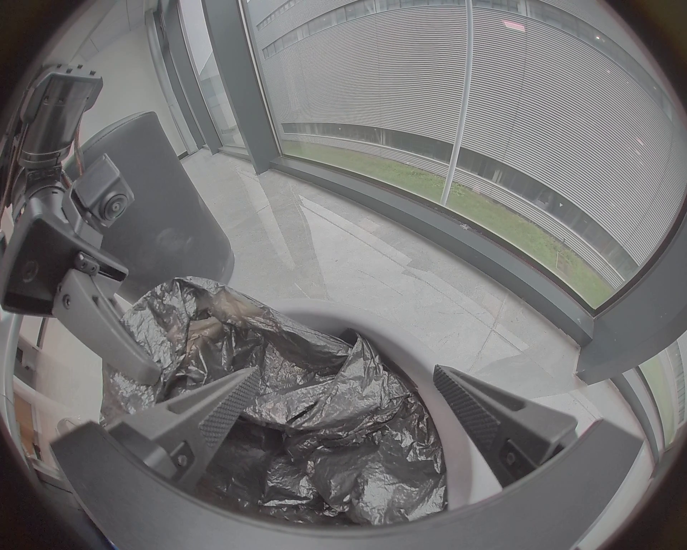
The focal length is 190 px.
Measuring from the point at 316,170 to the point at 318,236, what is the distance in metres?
0.367

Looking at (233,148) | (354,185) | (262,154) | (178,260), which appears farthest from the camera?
(233,148)

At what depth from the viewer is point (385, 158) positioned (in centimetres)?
49.9

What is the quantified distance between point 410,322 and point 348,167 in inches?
22.76

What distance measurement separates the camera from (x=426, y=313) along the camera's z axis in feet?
1.169

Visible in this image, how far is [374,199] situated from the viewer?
0.532m

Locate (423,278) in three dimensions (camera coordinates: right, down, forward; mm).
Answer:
(185, 5, 404)

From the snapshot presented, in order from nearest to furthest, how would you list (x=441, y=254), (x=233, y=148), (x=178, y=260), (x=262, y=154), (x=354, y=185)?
(x=178, y=260) < (x=441, y=254) < (x=354, y=185) < (x=262, y=154) < (x=233, y=148)

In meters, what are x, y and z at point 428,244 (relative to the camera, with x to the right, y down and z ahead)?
(0.227, -0.085, 0.462)

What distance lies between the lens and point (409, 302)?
376mm

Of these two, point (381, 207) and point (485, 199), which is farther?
point (381, 207)

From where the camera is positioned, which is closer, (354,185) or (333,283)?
(333,283)

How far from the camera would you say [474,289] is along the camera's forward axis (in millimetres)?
371

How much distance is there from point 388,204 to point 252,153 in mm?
774

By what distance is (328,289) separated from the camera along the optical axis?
418 mm

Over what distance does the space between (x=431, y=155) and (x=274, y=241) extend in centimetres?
49.4

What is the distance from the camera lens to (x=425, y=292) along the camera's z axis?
384 mm

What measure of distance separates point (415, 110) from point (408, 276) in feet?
1.328

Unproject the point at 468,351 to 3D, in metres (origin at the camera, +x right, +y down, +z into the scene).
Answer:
(0.242, 0.144, 0.299)

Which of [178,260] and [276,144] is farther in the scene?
[276,144]

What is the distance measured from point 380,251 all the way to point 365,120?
39.7 centimetres

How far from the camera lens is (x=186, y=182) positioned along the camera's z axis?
12.13 inches

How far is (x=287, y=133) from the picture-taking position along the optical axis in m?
0.733
